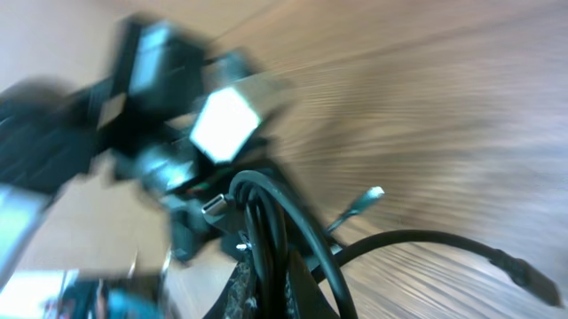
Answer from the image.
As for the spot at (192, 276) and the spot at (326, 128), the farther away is the spot at (192, 276).
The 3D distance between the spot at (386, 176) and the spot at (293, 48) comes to 30.8 cm.
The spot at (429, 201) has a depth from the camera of 28.3 cm.
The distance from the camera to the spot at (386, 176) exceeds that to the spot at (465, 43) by 5.0 cm.
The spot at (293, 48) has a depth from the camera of 51.9 cm.
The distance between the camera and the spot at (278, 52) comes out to 56.1 cm.
